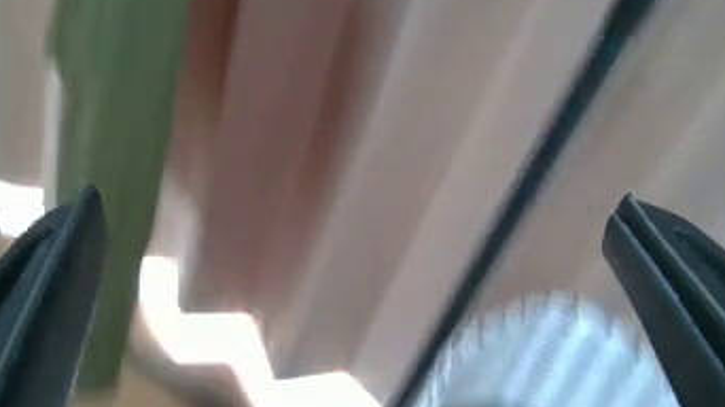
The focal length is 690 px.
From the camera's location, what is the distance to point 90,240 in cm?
15.8

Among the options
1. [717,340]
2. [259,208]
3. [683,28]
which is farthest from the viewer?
[259,208]

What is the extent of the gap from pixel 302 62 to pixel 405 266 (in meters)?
0.296

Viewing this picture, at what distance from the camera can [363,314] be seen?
971 millimetres

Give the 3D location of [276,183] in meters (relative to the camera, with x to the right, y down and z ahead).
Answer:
(-0.111, -0.025, 0.875)

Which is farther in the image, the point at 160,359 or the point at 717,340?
the point at 160,359

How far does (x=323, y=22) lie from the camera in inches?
29.16

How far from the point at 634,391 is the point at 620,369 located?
0.023 metres

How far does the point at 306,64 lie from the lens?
77.4 centimetres

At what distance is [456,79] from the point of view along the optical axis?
73.4 centimetres

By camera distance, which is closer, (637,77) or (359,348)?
(637,77)

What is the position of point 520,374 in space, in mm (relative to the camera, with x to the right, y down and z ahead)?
(169, 185, 748)

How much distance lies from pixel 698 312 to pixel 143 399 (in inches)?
35.04

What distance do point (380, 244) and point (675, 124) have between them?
0.363 meters

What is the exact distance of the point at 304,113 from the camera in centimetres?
80.9

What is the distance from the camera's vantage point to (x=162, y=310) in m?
1.032

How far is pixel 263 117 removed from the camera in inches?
32.50

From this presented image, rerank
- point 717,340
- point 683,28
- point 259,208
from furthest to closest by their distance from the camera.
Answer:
point 259,208 > point 683,28 > point 717,340

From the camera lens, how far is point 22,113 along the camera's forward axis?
37.40 inches

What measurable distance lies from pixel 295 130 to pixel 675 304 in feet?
2.318

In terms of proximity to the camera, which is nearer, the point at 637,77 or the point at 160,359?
the point at 637,77

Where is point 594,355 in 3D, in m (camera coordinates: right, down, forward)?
(0.228, 0.151, 0.689)

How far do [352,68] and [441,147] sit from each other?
0.433 feet
